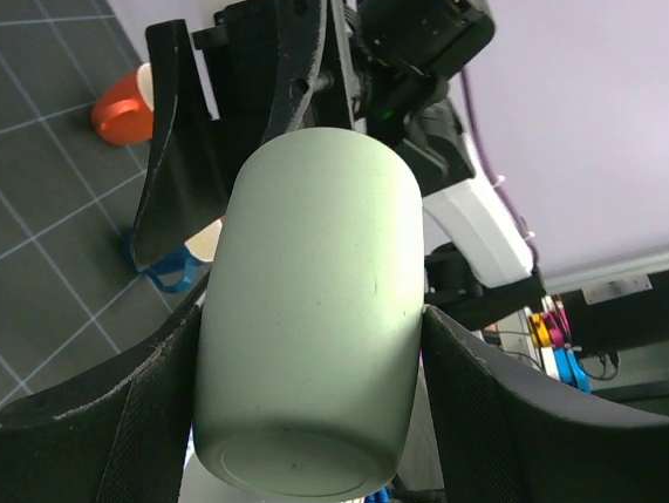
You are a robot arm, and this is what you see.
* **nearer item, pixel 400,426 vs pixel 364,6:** pixel 400,426
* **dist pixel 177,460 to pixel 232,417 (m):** 0.025
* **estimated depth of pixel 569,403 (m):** 0.071
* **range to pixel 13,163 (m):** 0.479
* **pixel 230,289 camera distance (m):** 0.127
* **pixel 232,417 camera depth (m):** 0.106
